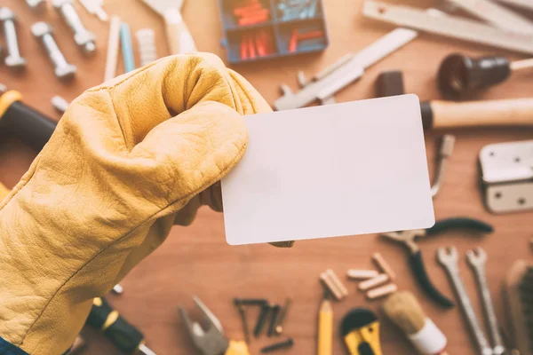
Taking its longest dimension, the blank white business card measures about 0.095 m.
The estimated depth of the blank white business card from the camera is 0.214 m.
